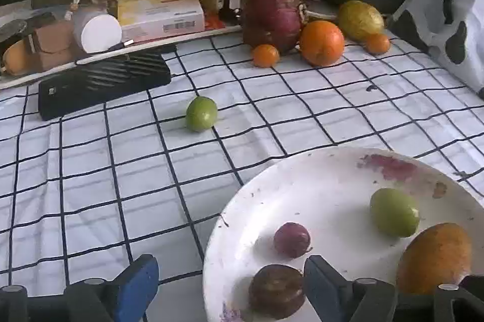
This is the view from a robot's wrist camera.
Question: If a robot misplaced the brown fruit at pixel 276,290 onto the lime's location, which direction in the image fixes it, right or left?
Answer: right

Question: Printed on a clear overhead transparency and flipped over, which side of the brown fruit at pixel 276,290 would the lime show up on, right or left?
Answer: right

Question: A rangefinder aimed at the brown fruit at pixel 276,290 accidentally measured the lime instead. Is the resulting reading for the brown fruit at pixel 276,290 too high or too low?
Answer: too high

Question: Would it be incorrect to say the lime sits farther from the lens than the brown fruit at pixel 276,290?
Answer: no

